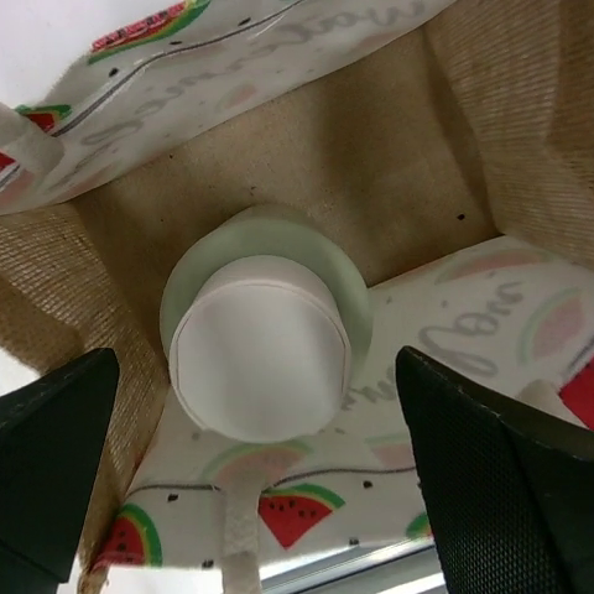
- hand lateral shift for the white cap near (261, 353): right 0.1 inches
